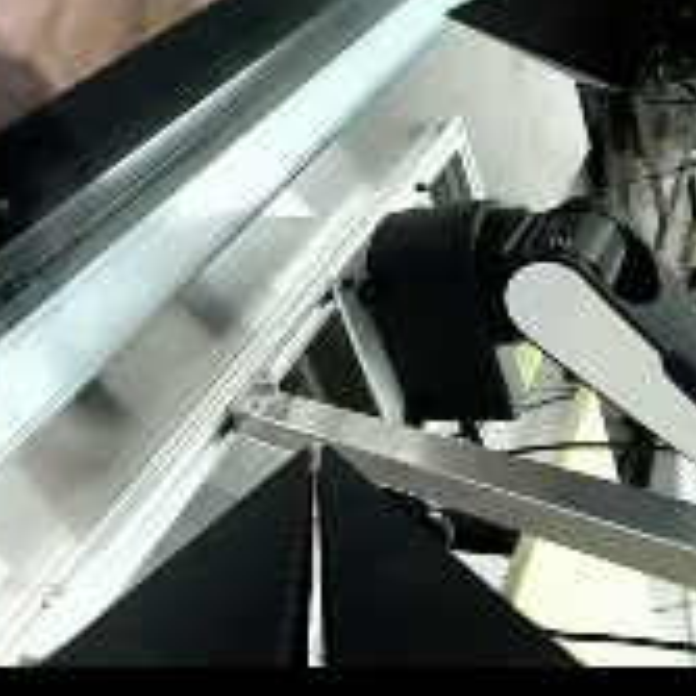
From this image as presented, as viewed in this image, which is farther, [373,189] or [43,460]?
[373,189]

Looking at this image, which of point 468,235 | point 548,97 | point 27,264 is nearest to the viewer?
point 27,264

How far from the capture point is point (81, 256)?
43.9 centimetres

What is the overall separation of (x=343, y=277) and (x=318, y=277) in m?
0.022

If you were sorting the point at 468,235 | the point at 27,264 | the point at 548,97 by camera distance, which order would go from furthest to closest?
the point at 548,97 > the point at 468,235 > the point at 27,264

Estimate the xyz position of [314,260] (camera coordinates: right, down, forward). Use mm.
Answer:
(-20, -52, 592)

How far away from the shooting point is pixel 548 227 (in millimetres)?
564

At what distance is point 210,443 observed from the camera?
0.484 metres

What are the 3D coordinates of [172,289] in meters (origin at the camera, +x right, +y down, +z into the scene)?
(-0.086, -0.029, 0.490)

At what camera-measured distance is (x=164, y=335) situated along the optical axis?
483 millimetres

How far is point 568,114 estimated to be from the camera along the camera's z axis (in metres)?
1.048

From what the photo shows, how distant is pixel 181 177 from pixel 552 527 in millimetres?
255

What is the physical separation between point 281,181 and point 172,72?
10.0 centimetres

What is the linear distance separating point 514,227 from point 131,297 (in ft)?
0.791

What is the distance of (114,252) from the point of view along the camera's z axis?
1.500 feet

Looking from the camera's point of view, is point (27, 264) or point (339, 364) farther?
point (339, 364)

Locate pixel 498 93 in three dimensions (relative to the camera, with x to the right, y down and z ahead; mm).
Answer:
(131, -222, 876)

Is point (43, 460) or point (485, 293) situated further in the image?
point (485, 293)

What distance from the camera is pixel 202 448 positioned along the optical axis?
478 millimetres

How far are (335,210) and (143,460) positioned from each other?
0.760 feet

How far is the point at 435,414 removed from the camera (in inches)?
25.73

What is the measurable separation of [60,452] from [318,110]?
0.291 m

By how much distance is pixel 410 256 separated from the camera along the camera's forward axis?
605 mm
